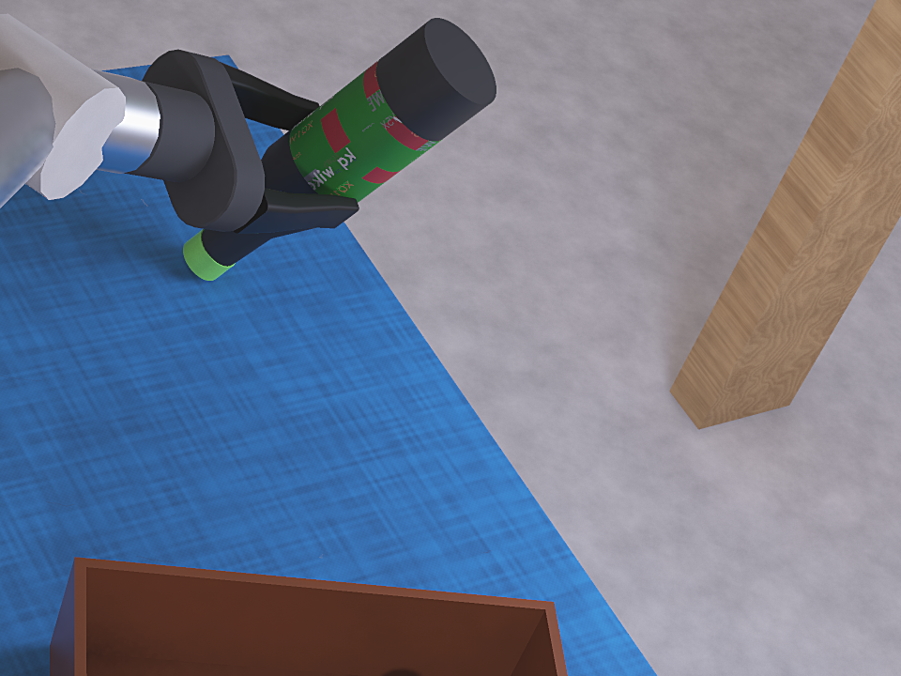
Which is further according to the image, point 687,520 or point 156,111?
point 687,520

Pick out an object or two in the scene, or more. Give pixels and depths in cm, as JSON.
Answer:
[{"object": "bottle", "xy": [366, 131], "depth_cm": 128.6}]

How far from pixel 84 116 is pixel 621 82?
6.145ft

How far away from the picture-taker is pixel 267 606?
1156 millimetres

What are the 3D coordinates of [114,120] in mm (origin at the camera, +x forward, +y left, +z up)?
(1161, 177, 115)

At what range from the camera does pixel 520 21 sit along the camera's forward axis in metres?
2.968

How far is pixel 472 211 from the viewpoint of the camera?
2655 mm

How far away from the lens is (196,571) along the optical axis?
1.135 metres

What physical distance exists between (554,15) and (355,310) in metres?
1.649

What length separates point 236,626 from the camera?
1.166 m

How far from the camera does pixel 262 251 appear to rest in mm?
1433

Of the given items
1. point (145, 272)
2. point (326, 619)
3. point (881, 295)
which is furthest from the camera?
point (881, 295)

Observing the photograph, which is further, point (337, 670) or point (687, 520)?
point (687, 520)

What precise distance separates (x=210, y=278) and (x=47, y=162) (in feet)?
0.924

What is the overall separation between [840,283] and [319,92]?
2.341 feet

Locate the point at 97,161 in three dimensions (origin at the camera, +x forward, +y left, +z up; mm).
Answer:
(1172, 188, 94)

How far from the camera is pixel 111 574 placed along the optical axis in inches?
44.18

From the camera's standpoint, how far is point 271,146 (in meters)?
1.337
